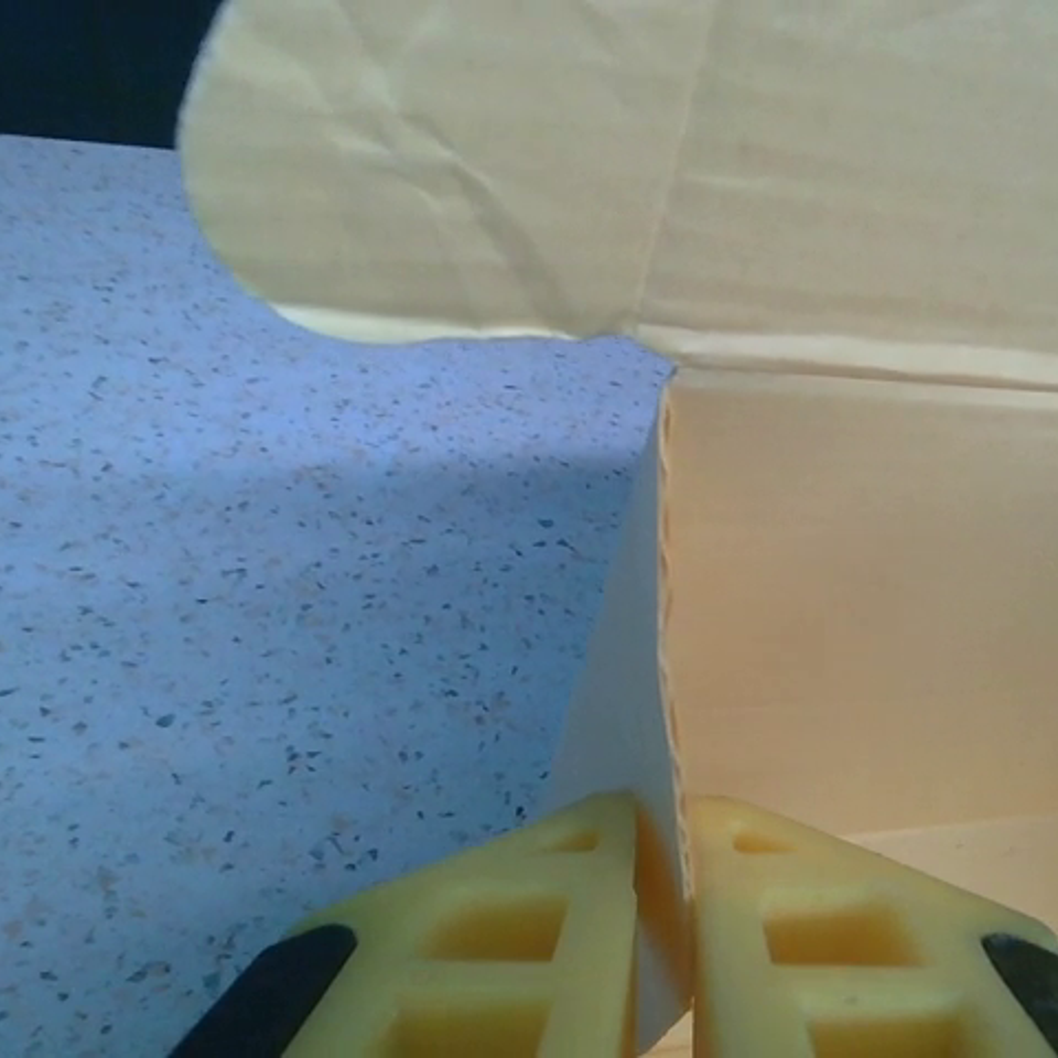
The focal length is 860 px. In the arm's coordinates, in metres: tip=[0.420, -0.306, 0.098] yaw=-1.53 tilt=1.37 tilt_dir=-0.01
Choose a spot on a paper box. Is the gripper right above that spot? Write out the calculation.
Paper box: pixel (988, 585)
Spot straight below the gripper: below the image
Gap right in the image ≈ 0.036 m
Gap up in the image ≈ 0.030 m
Image right, in the arm's axes = (cos(yaw), sin(yaw)) = (cos(-1.53), sin(-1.53)) = (0.041, -0.999)
Image up, in the arm's axes = (-sin(yaw), cos(yaw)) = (0.999, 0.041)
Move = gap right · image right + gap up · image up = 0.036 · (0.041, -0.999) + 0.030 · (0.999, 0.041) = (0.031, -0.035) m
Target = tip + move = (0.420, -0.306) + (0.031, -0.035) = (0.451, -0.341) m
Length of the move = √(0.031² + (-0.035)²) = 0.047 m
Lined up (within 0.02 m)? 0.047 ≥ 0.02, so no
